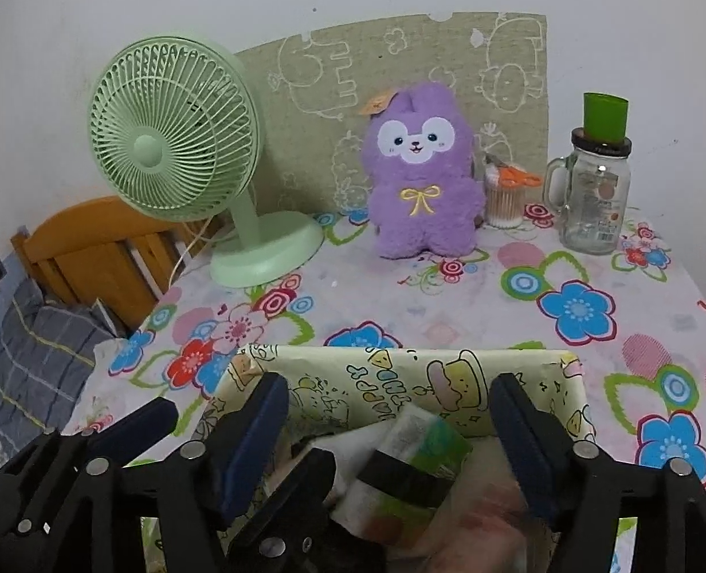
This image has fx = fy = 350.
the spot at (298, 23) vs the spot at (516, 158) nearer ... The spot at (298, 23).
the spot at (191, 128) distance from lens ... 28.0 cm.
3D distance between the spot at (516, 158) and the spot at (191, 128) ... 41.5 cm.
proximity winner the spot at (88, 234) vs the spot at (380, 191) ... The spot at (380, 191).
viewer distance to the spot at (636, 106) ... 33.0 cm.
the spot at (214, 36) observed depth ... 40.3 cm.
